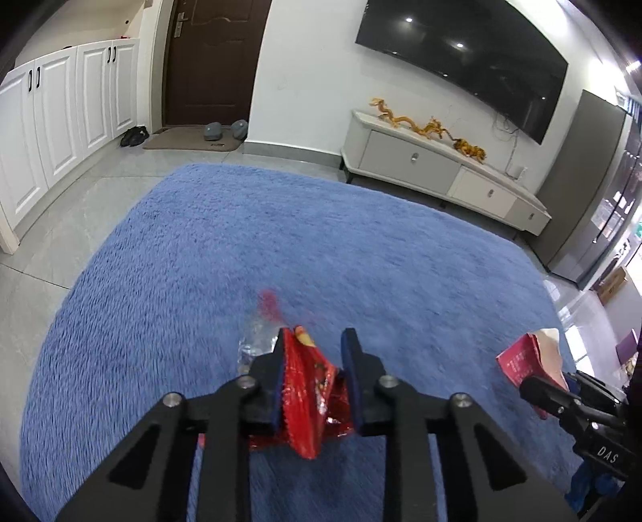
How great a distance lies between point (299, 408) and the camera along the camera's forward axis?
0.084 meters

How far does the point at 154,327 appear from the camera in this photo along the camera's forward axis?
0.129 meters

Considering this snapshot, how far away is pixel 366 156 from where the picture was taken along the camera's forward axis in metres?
1.148

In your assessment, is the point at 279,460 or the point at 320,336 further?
the point at 320,336

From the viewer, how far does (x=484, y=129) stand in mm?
1192

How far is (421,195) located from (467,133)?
1.902 ft

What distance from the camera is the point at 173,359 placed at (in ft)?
0.394

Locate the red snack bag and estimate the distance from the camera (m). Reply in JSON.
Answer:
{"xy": [309, 396], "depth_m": 0.090}

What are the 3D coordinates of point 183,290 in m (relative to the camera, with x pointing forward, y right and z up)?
(0.153, -0.094, -0.014)

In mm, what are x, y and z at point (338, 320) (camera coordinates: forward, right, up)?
(167, 14, -34)

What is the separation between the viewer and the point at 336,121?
1268 millimetres

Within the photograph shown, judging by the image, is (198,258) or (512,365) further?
(198,258)

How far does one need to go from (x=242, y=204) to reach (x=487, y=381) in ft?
0.911

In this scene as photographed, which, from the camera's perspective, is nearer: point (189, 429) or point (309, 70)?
point (189, 429)

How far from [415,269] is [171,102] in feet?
7.785

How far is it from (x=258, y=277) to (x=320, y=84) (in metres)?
1.389

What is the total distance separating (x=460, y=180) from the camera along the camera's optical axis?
1229 millimetres

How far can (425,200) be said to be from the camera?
1.464 metres
